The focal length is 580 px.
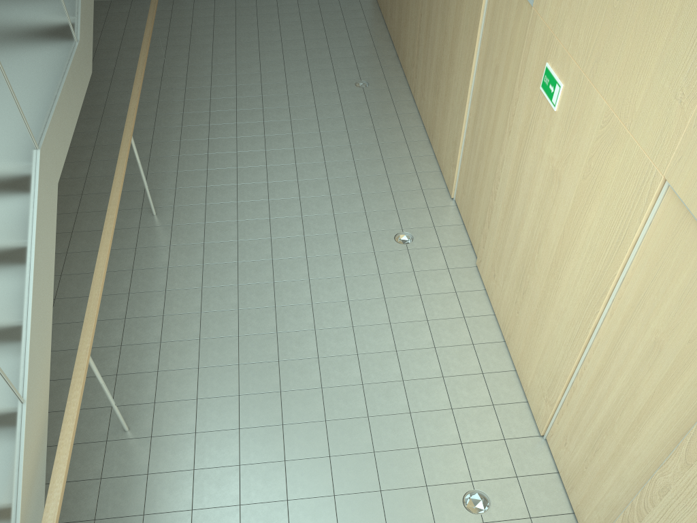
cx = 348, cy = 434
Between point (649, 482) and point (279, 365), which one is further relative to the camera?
point (279, 365)

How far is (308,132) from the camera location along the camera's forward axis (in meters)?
6.78

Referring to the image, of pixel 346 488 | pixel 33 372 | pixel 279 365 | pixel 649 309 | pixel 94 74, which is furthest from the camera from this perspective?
pixel 94 74

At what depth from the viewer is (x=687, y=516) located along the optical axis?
8.72 ft

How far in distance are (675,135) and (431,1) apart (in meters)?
4.84

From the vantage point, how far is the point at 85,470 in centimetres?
410

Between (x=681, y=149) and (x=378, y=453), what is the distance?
2493 mm

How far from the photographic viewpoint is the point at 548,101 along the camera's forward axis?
361 centimetres

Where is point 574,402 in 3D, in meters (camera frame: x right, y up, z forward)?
(1.46, 0.21, 3.74)

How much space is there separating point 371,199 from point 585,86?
306cm

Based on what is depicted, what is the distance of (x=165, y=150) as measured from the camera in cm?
655

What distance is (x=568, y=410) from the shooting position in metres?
3.83

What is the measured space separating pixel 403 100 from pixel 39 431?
6.30 meters

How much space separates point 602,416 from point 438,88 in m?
4.49

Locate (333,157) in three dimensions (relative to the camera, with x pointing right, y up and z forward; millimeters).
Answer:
(-171, 3095, 6463)

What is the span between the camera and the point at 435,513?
3904mm

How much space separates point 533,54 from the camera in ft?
12.4

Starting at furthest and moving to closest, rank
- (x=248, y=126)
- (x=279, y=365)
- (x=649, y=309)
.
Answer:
(x=248, y=126)
(x=279, y=365)
(x=649, y=309)

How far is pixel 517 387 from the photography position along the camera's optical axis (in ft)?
14.9

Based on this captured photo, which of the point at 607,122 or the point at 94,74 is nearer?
the point at 607,122

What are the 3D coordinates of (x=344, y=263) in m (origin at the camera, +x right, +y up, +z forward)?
(-0.04, 1.60, 5.41)

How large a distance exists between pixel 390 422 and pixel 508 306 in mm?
1394

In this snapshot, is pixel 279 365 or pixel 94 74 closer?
pixel 279 365
